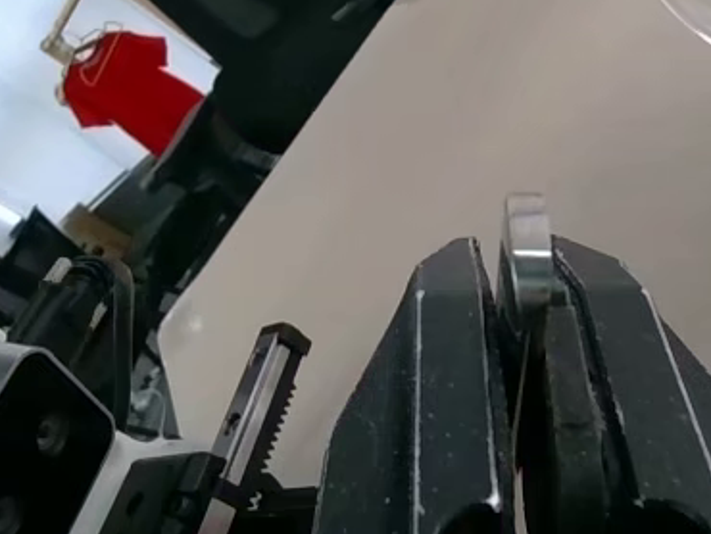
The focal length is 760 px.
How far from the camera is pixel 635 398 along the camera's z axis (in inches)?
2.48

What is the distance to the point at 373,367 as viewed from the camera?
0.074m

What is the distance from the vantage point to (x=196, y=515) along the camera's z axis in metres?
0.178

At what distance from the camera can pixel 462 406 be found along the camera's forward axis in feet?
0.210

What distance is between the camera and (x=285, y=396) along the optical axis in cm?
20.9

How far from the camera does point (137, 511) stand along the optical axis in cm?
18.3

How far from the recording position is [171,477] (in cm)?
18.5

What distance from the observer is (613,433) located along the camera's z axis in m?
0.061

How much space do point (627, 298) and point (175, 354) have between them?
21.34 inches

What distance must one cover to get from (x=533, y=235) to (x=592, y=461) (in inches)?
0.98

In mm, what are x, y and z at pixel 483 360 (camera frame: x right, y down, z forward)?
(12, 8, 68)

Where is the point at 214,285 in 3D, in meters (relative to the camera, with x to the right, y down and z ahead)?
(-0.111, 0.013, 0.620)

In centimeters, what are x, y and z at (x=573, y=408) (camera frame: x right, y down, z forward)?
(1.8, 1.2, 6.4)

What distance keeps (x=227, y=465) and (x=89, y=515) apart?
0.104 ft

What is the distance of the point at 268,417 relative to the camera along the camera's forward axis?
0.658ft
